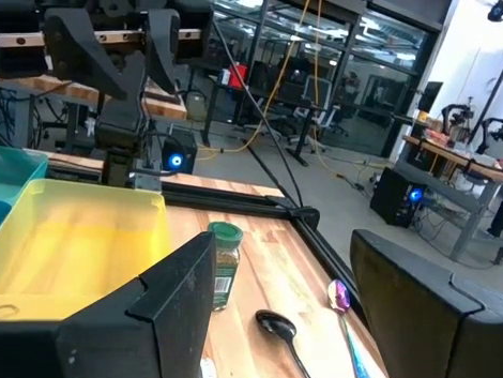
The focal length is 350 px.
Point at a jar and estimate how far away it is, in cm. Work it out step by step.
Position in the image: (228, 231)
Edge pixels: (224, 222), (229, 295)
Size in pixels = √((229 - 224)² + (295 - 222)²) = 73 px
Physical size ≈ 9.7 cm
Depth = focal length × physical size / size in pixels = 350 × 9.7 / 73 = 46.5 cm
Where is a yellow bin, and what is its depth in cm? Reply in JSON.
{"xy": [82, 236], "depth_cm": 51.8}
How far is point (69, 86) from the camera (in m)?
1.454
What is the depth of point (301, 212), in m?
0.768
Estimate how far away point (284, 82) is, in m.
4.416
